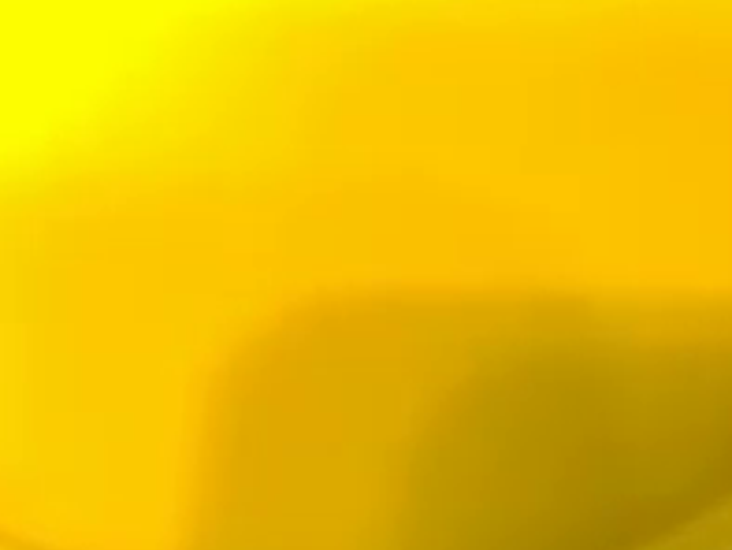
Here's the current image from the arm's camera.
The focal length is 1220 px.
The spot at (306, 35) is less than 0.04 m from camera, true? no
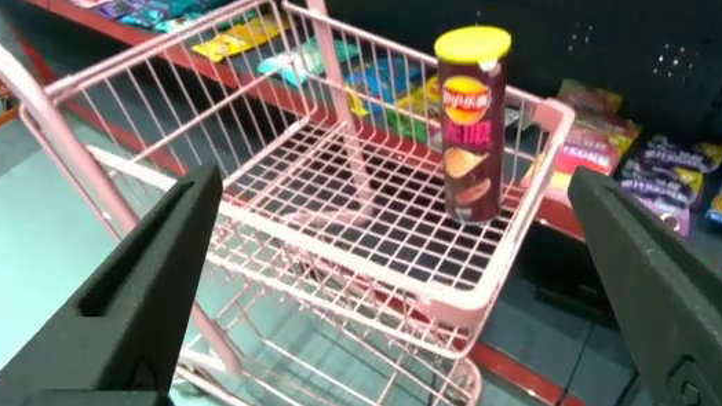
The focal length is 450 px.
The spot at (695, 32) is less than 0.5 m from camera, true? no
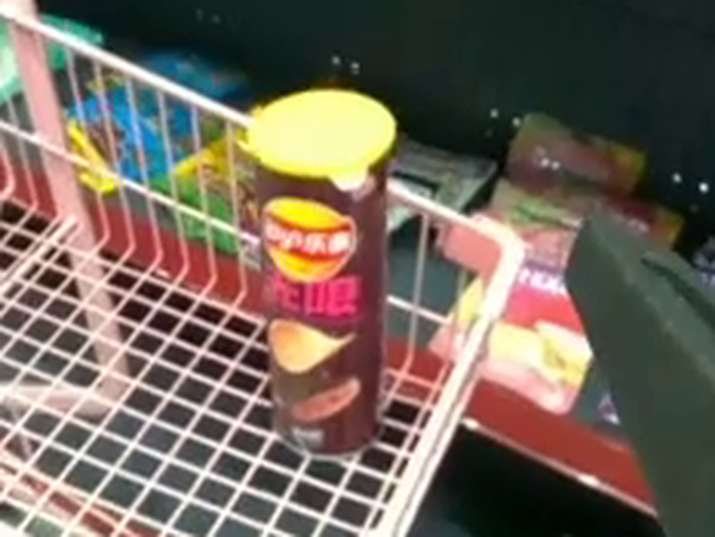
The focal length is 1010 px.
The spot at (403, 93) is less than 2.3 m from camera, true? yes
